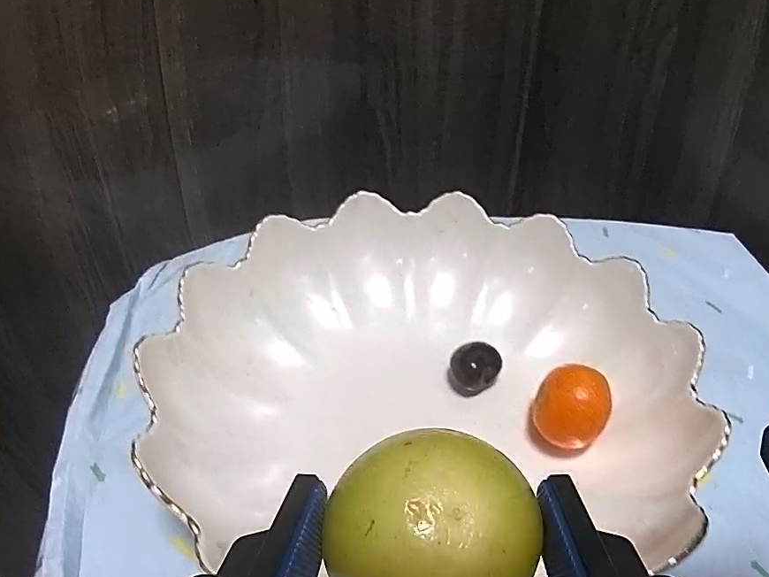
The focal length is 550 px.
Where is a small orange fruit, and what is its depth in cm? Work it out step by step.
Position in the image: (570, 405)
Opposite edges: (555, 451), (588, 366)
Size in pixels = √((588 − 555)² + (451 − 366)²) = 91 px
Actual size ≈ 4.6 cm
Distance = focal length × actual size ÷ size in pixels = 550 × 4.6 ÷ 91 = 27.8 cm
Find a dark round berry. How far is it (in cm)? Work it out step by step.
Position in the image: (474, 366)
Opposite edges: (461, 396), (485, 343)
Size in pixels = √((485 − 461)² + (396 − 343)²) = 58 px
Actual size ≈ 3.3 cm
Distance = focal length × actual size ÷ size in pixels = 550 × 3.3 ÷ 58 = 31.3 cm
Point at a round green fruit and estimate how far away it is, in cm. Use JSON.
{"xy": [432, 534], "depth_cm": 9.4}
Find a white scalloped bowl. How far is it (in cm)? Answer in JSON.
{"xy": [297, 366], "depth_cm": 31.3}
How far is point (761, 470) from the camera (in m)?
0.288
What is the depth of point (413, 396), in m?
0.309
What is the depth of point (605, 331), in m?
0.317
